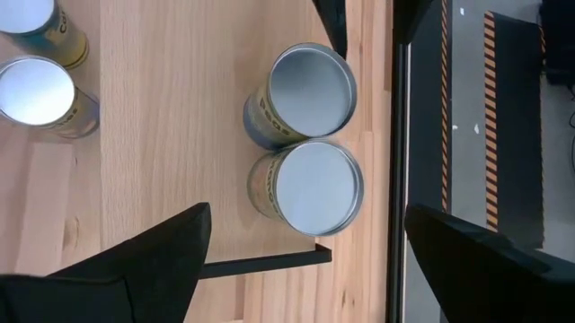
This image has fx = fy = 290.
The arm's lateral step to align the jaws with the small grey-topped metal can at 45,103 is 24.1 cm to the left.
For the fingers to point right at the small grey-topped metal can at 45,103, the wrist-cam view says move up.
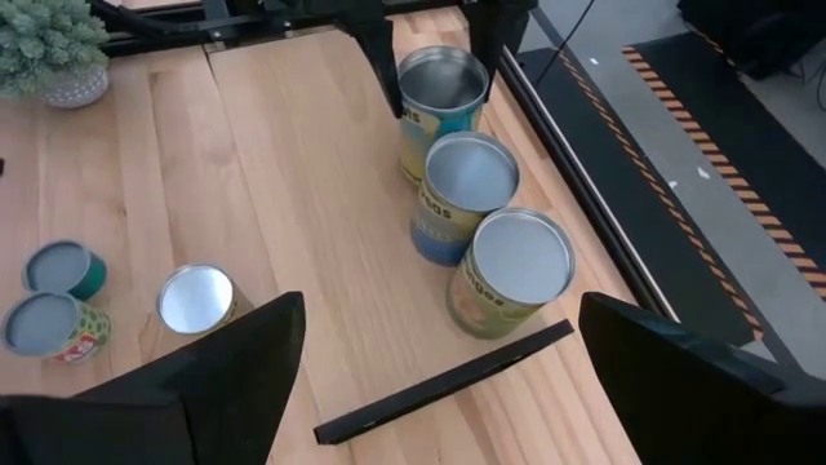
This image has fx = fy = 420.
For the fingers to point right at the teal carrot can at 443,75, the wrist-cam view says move up.
